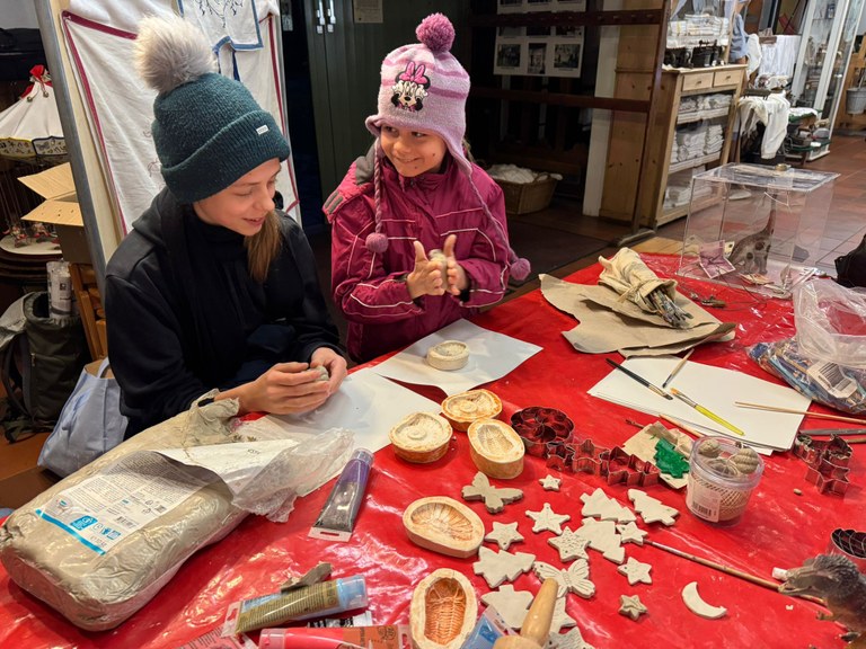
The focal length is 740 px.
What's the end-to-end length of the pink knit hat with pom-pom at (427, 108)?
45.3 cm
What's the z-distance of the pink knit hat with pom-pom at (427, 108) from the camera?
124.9 cm
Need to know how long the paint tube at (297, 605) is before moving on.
15.3 cm
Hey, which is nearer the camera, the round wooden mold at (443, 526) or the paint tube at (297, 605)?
the paint tube
